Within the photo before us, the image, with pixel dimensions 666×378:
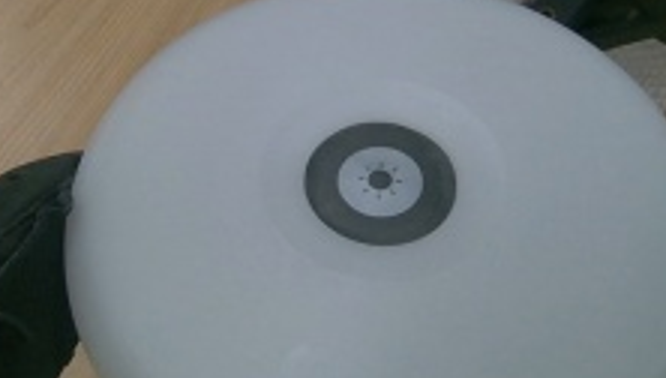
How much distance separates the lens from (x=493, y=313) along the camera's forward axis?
0.219ft

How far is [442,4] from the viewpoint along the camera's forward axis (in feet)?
0.299

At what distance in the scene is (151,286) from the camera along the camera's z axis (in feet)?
0.228

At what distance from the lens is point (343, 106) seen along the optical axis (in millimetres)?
81

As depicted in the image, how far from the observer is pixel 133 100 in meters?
0.083

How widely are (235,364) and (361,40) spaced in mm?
46

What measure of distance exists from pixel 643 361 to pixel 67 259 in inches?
2.49

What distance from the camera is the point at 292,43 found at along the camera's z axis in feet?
0.288

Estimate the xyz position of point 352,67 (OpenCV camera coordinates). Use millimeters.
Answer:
(2, -16, 85)

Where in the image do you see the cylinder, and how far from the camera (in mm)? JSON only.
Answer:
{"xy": [388, 238], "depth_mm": 71}

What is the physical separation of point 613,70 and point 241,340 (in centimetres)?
5.8

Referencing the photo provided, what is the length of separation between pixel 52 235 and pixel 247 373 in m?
0.030

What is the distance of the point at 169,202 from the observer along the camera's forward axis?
7.4 centimetres

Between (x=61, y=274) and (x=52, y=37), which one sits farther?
(x=52, y=37)

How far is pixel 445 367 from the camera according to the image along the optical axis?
0.064 meters

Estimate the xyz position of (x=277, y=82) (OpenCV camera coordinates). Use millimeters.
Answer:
(-7, -14, 84)
